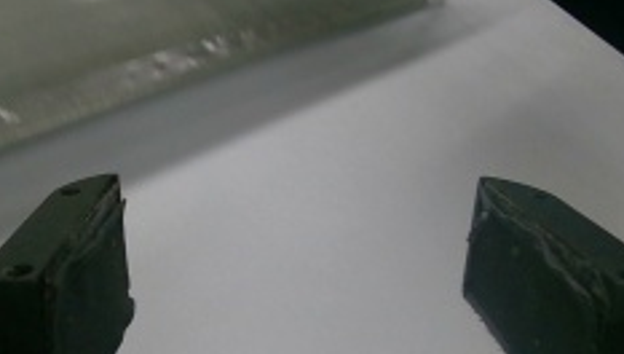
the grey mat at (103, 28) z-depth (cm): 32.3
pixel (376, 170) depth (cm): 33.6
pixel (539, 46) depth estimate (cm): 50.9
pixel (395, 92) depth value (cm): 39.0
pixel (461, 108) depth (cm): 40.7
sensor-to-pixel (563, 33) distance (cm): 54.0
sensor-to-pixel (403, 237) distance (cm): 31.0
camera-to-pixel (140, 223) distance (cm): 25.4
